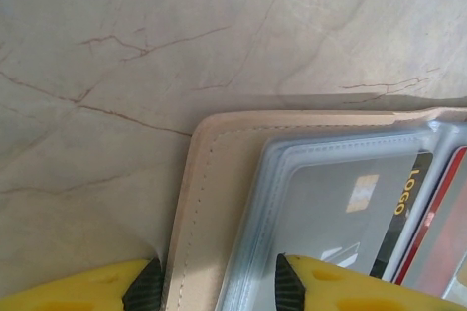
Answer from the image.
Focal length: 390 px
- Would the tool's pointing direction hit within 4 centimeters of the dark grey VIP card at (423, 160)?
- Nope
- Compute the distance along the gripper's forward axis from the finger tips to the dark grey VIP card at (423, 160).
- 3.0 centimeters
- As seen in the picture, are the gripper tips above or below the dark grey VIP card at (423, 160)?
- Below
